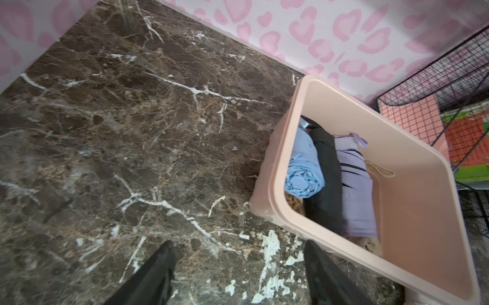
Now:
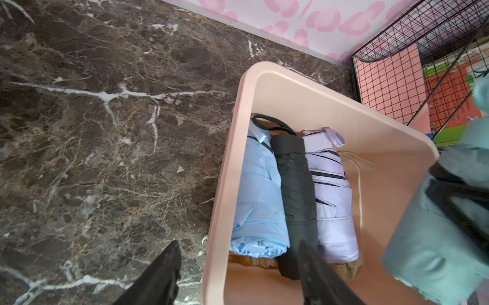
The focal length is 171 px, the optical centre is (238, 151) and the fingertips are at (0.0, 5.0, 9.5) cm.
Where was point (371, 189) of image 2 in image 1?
[391, 194]
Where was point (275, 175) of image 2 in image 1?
[313, 147]
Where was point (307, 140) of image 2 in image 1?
[337, 140]
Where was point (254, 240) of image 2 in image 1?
[302, 168]
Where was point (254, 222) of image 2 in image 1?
[302, 160]
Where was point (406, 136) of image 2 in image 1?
[420, 148]
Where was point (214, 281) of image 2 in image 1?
[277, 186]
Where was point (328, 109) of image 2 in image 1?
[358, 120]
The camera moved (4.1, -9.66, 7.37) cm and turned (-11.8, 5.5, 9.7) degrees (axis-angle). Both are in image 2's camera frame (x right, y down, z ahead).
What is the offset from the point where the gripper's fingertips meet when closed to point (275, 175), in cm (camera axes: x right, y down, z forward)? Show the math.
Same point in image 1: (313, 147)
Lens distortion: small
Corrected for the turn = (313, 147) rotated by (11.8, -5.5, -9.7) degrees = (292, 101)
Shift in y = 101 - 175 = -74 px
Pixels from centre = 101 - 151 = -50 px
Depth = (focal length * move down - pixels from centre * move ahead) / shift = (171 * (-9.66) - (-50) * 7.37) / (-74) = (-1651.86 - (-368.5)) / (-74) = -1283.36 / (-74) = 17.3 cm
Right of the camera ≈ 3.7 cm
Down from the camera ≈ 2.2 cm
Offset = (right, down, depth) - fingertips = (3.7, 2.2, 17.3) - (0.0, 5.0, 9.5) = (3.7, -2.8, 7.8) cm
Between the fingers? no
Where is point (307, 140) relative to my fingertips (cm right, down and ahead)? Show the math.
Same point in image 1: (337, 140)
Lens distortion: small
Corrected for the turn = (337, 140) rotated by (11.8, -5.5, -9.7) degrees = (314, 90)
Shift in y = 90 - 140 = -50 px
Pixels from centre = 90 - 151 = -61 px
Depth = (focal length * move down - pixels from centre * move ahead) / shift = (171 * (-9.66) - (-61) * 7.37) / (-50) = (-1651.86 - (-449.57)) / (-50) = -1202.29 / (-50) = 24.0 cm
Right of the camera = (x - centre x) * depth / focal length = (307 - 238) * 24.0 / 171 = 9.7 cm
Down from the camera = (y - centre y) * depth / focal length = (140 - 151) * 24.0 / 171 = -1.5 cm
Offset = (right, down, depth) - fingertips = (9.7, -1.5, 24.0) - (0.0, 5.0, 9.5) = (9.7, -6.5, 14.5) cm
Between the fingers? no
